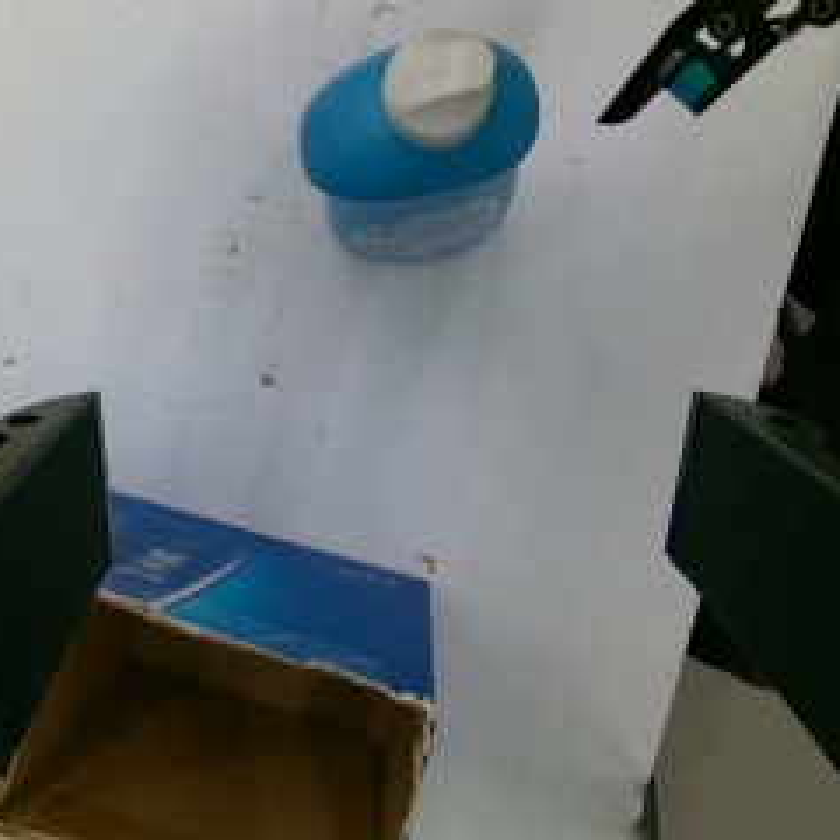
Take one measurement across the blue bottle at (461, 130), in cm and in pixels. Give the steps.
Actual span ≈ 7.9 cm
Edges: (325, 195), (538, 95)
Apparent span = √((538 − 325)² + (195 − 95)²) = 235 px
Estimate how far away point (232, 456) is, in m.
0.43
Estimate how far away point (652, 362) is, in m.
0.41
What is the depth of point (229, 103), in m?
0.43
